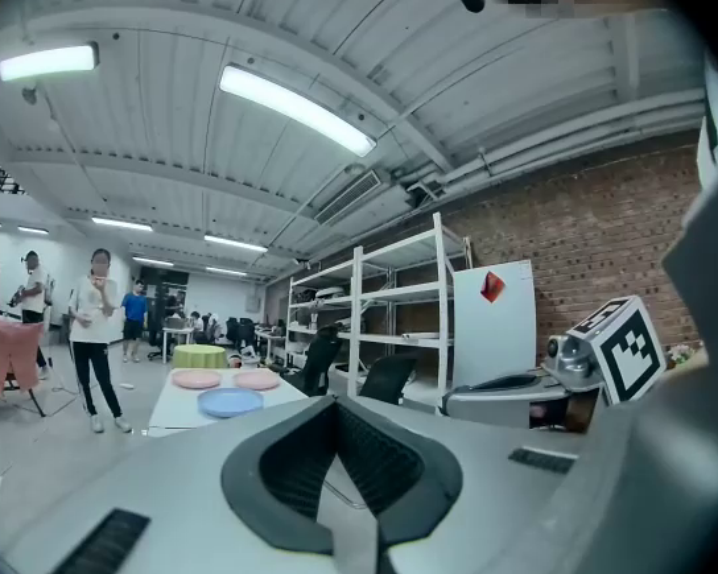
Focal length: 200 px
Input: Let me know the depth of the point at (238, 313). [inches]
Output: 234.4 in
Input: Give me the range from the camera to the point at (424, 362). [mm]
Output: 2160 mm
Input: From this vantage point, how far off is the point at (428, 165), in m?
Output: 1.947 m
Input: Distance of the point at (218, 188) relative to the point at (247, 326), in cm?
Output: 316.7 cm
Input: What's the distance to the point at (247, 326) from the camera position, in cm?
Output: 417.9 cm
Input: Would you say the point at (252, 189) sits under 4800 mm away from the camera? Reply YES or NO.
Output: YES
